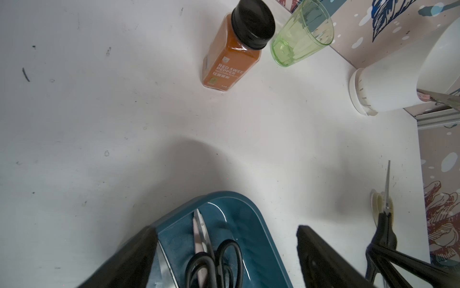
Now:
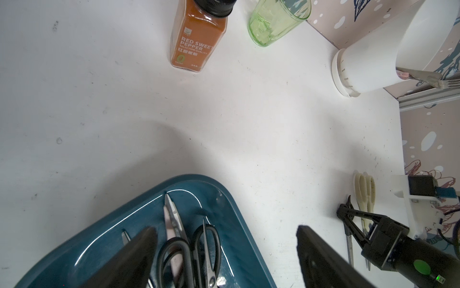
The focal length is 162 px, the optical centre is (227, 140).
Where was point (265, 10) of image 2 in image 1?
[290, 35]
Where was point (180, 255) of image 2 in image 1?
[205, 269]
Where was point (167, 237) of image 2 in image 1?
[195, 251]
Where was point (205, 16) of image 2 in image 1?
[242, 48]
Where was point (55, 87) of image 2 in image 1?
[106, 105]
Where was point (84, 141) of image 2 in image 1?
[127, 154]
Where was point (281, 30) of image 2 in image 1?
[304, 53]
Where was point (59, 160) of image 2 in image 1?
[105, 171]
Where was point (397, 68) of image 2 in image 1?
[418, 89]
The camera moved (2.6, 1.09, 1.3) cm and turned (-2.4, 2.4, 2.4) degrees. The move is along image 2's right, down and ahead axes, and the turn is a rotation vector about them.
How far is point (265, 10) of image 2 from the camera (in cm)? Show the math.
In image 1: (290, 35)
Lens distortion: small, but non-square pixels can throw off triangulation
Depth by eye ≈ 24.3 cm
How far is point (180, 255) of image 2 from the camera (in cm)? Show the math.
In image 1: (205, 269)
Lens distortion: small, but non-square pixels can throw off triangulation
Depth by eye ≈ 17.7 cm
